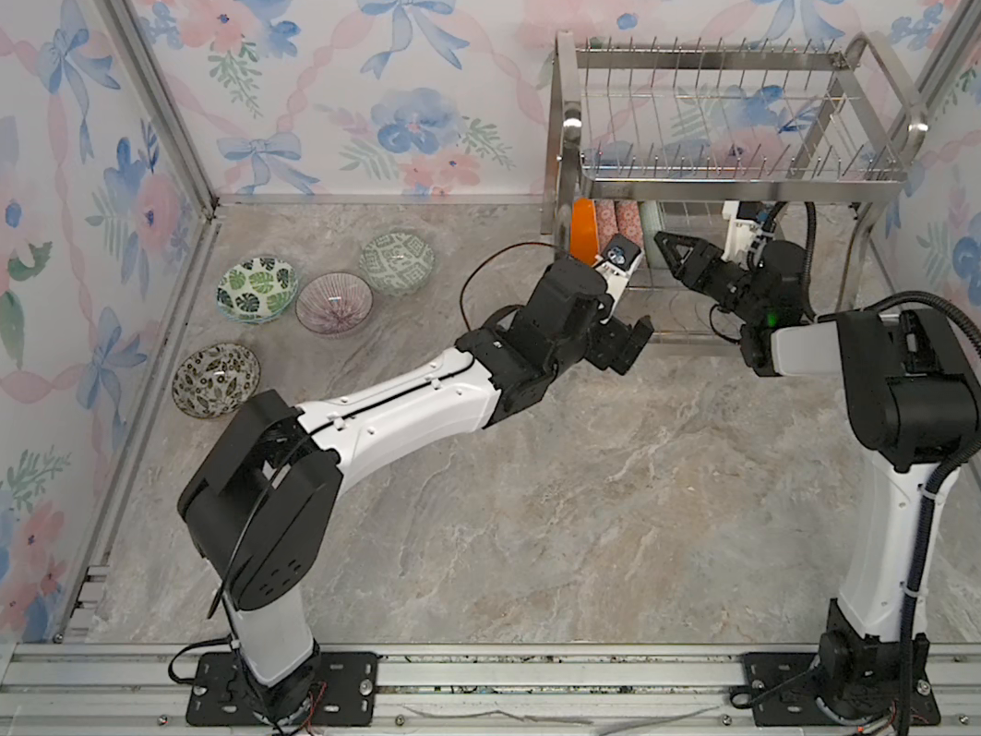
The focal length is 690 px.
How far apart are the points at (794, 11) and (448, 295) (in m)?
0.663
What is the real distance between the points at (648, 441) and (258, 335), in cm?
59.6
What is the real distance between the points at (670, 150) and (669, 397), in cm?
44.3
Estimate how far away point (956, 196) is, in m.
1.033
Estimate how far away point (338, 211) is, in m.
1.215
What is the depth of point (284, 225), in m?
1.195
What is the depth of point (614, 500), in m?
0.893
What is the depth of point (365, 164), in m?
1.214
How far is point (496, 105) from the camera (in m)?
1.119
